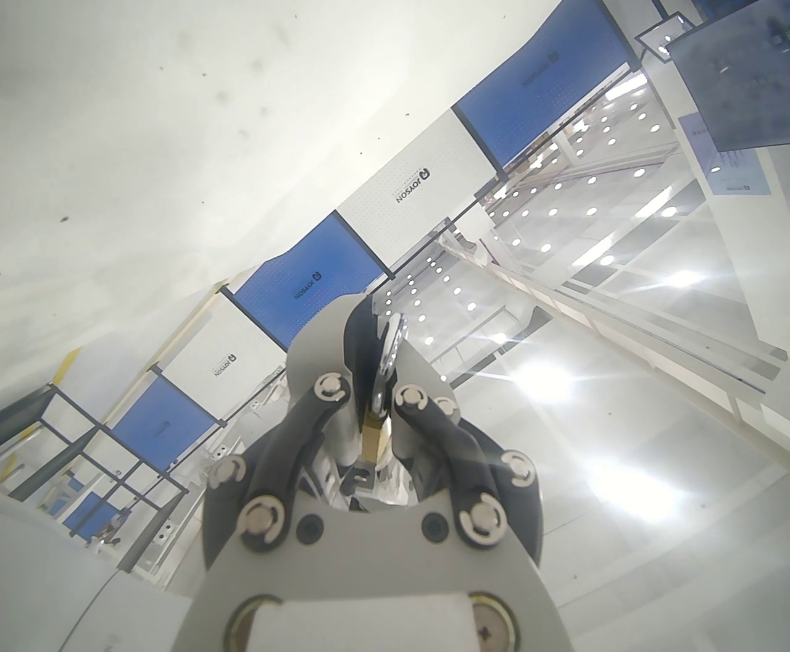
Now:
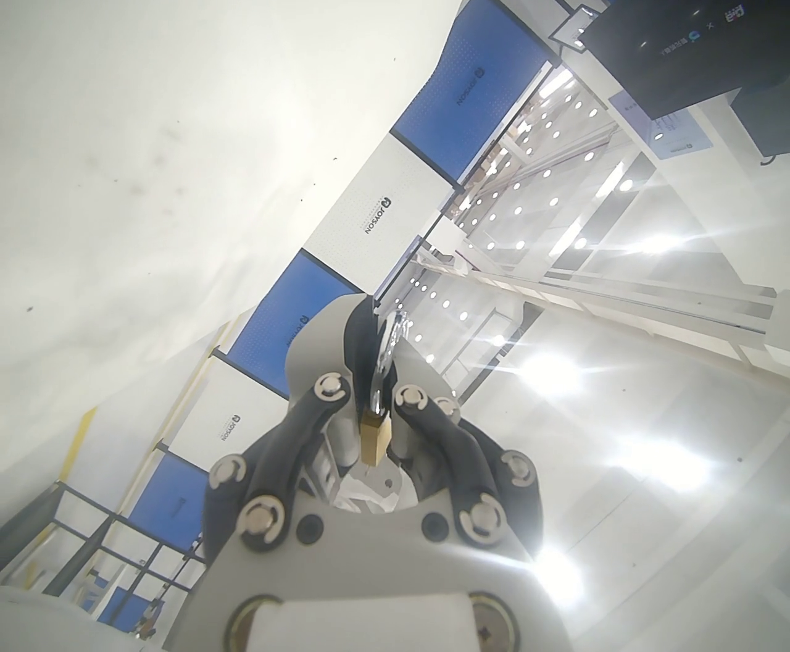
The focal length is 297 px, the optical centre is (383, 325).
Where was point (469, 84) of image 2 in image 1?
[539, 66]
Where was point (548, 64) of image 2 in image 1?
[626, 66]
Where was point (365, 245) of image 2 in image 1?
[393, 214]
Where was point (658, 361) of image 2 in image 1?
[652, 394]
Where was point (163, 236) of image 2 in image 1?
[230, 161]
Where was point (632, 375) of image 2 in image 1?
[622, 401]
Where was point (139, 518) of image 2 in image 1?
[123, 432]
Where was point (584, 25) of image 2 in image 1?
[674, 34]
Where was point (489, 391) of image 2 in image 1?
[479, 385]
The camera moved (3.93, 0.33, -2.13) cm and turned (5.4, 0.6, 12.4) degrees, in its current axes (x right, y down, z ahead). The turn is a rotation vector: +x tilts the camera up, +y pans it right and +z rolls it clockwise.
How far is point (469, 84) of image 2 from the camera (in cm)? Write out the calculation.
Same point in image 1: (539, 66)
Lens distortion: too large to triangulate
Depth ≈ 260.4 cm
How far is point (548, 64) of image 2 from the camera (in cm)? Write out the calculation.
Same point in image 1: (626, 66)
Lens distortion: too large to triangulate
Depth ≈ 260.2 cm
